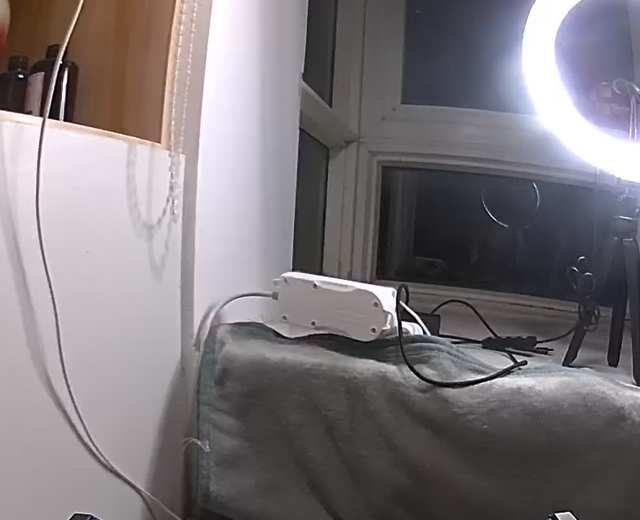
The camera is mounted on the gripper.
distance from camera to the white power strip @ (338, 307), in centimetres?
48.7 cm
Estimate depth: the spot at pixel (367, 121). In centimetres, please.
119.5 cm
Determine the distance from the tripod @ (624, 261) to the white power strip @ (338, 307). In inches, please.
12.8 in
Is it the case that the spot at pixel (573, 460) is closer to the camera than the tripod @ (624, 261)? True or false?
true
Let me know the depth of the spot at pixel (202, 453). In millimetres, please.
430 mm
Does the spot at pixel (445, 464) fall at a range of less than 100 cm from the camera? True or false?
true
